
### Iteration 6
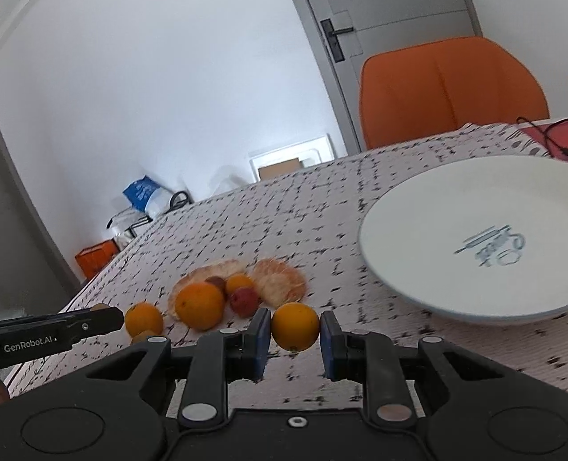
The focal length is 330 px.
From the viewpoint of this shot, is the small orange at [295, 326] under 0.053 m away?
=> No.
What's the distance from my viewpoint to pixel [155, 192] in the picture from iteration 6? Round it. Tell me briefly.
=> The depth is 2.0 m.

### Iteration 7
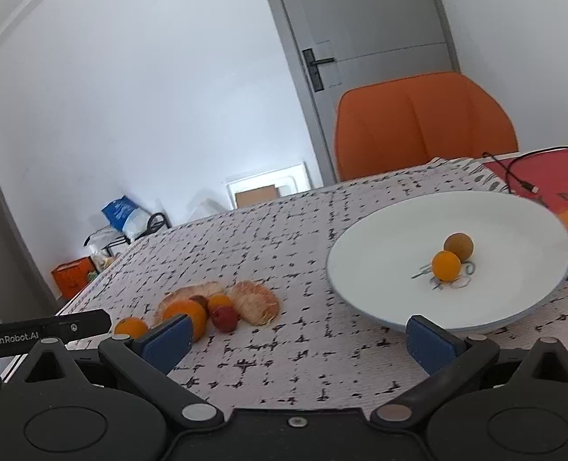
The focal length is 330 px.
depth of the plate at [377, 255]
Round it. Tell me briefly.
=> 0.3 m from the camera.
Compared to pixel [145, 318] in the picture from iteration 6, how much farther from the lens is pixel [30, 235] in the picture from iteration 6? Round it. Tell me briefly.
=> by 1.9 m
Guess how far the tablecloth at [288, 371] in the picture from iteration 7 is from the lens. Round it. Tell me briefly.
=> I'd say 0.2 m.
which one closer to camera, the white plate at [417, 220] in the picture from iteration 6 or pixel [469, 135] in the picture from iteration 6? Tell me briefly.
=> The nearer one is the white plate at [417, 220] in the picture from iteration 6.
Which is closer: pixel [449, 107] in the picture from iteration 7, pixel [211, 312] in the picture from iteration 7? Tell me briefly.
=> The closer one is pixel [211, 312] in the picture from iteration 7.
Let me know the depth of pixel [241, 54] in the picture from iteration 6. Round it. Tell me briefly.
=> It's 1.6 m away.
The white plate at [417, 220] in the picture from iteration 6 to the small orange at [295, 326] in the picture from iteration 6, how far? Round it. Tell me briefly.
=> Estimated: 0.2 m.
